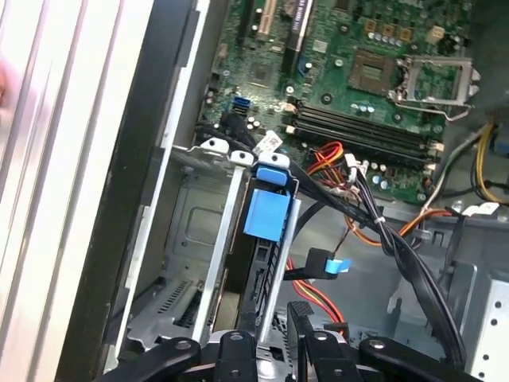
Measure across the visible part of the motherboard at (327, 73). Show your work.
Actual span ≈ 25.0 cm
Edges: (219, 45), (469, 110)
Span in pixels = √((469 − 219)² + (110 − 45)²) = 258 px
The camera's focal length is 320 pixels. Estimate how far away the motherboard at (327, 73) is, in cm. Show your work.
Depth = focal length × actual span / span in pixels = 320 × 25.0 / 258 = 31.0 cm
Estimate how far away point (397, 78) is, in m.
0.321
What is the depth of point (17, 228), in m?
0.334
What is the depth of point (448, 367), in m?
0.096
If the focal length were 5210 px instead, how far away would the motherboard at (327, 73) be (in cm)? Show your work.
Depth = focal length × actual span / span in pixels = 5210 × 25.0 / 258 = 504.8 cm
